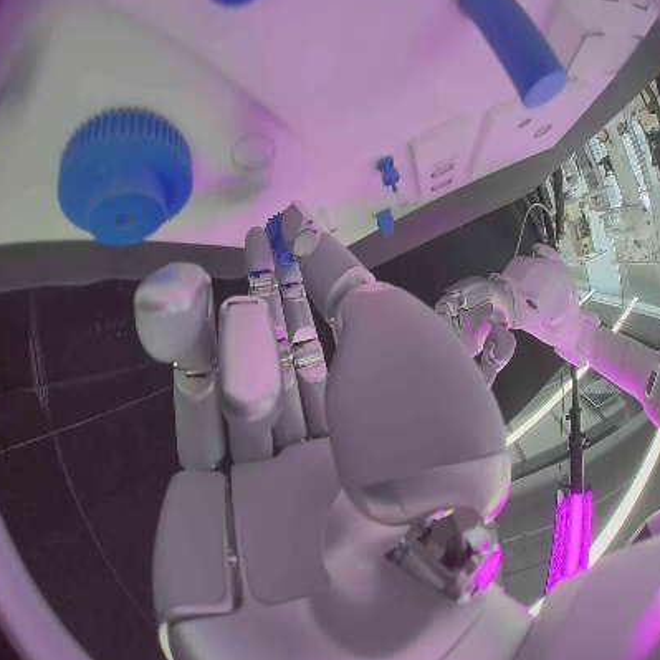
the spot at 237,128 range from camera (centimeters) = 7.7
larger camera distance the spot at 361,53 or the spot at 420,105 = spot at 420,105
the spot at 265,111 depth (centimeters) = 7.4
